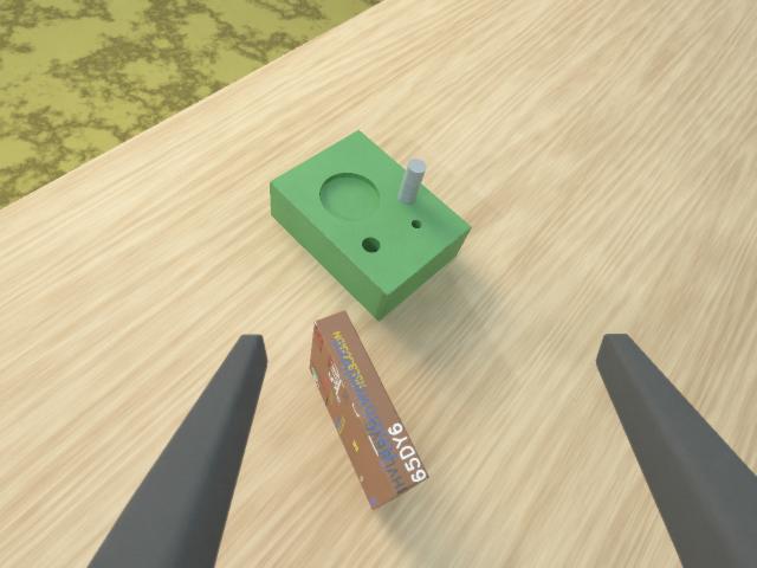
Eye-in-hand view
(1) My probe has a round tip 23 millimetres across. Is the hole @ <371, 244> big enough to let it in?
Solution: no
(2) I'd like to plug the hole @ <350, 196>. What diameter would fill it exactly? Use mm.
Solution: 36
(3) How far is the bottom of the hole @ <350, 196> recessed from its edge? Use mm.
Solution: 4
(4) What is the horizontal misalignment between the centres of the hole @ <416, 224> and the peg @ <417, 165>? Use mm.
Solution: 19
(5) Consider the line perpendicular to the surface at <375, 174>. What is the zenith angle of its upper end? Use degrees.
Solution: 1
